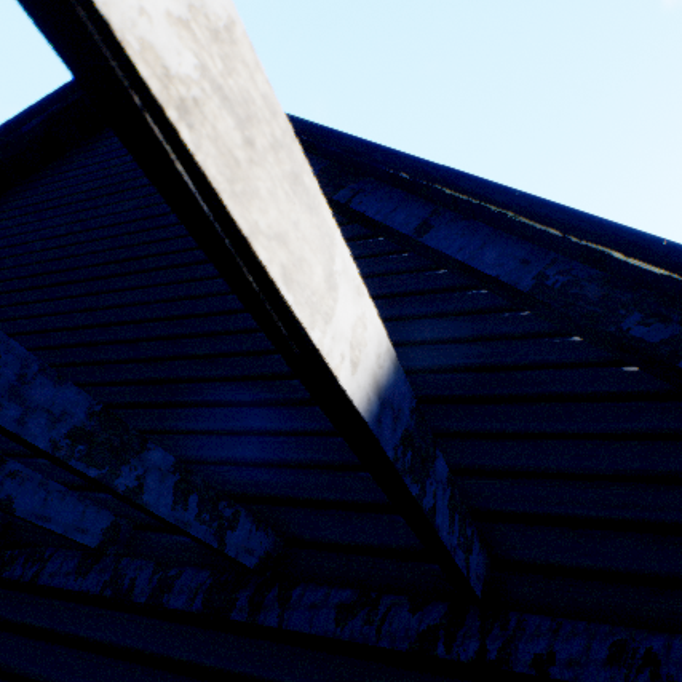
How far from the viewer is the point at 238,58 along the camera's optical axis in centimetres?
48

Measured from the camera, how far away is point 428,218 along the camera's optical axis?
2.25 m

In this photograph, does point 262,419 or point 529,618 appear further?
point 262,419

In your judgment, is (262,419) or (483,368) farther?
(262,419)

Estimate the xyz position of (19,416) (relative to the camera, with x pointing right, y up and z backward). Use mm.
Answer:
(-673, -161, -1072)

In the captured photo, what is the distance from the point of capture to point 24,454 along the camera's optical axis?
2906mm

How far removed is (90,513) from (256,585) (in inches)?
31.5

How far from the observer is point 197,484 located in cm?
155

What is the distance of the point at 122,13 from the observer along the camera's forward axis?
355mm

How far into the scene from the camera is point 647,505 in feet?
5.24

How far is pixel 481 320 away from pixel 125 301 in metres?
2.43

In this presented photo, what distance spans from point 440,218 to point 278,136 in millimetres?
1782

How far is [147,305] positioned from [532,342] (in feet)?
7.96

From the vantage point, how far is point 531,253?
75.1 inches

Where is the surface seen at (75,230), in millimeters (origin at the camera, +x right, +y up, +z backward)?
(-2271, 924, -4522)

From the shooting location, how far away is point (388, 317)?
2.54 m

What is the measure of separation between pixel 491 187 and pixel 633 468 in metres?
1.18

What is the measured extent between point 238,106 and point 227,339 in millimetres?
2483

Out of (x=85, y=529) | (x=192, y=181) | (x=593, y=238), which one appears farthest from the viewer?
(x=85, y=529)

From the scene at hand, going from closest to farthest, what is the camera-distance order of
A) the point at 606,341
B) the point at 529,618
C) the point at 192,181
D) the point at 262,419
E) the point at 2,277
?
1. the point at 192,181
2. the point at 529,618
3. the point at 606,341
4. the point at 262,419
5. the point at 2,277

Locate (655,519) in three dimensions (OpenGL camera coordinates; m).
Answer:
(1.00, -0.57, -1.56)

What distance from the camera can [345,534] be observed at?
1.91 m

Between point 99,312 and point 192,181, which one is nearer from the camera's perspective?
point 192,181
